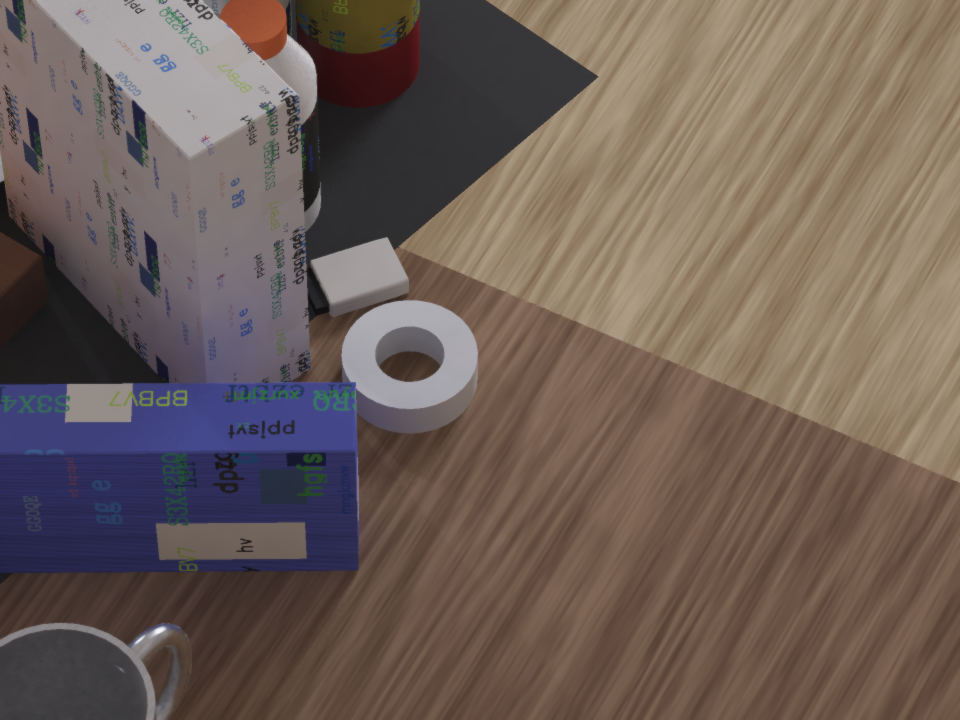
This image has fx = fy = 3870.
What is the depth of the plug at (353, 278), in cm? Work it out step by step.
True size: about 4.6 cm
Endpoints: (307, 293), (400, 264)
Apparent size = sqrt((400 - 307)^2 + (293 - 264)^2) = 97 px
Distance = focal length * true size / apparent size = 3870 * 4.6 / 97 = 183.5 cm
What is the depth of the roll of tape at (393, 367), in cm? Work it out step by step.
True size: about 6.2 cm
Endpoints: (342, 367), (477, 367)
Apparent size = 477 - 342 = 135 px
Distance = focal length * true size / apparent size = 3870 * 6.2 / 135 = 177.7 cm
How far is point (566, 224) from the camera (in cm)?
275.6
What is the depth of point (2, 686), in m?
1.60
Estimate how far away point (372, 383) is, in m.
1.77
